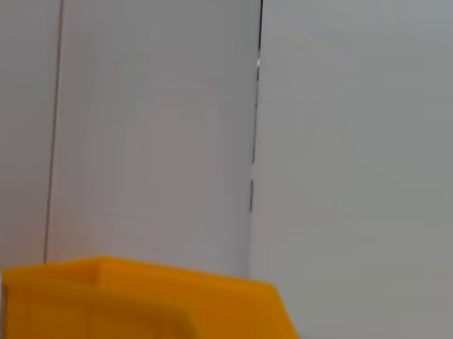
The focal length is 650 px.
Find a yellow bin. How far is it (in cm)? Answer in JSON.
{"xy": [71, 306], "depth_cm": 48.6}
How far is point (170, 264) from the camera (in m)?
0.742
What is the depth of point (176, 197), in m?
0.751
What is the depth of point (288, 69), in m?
0.887
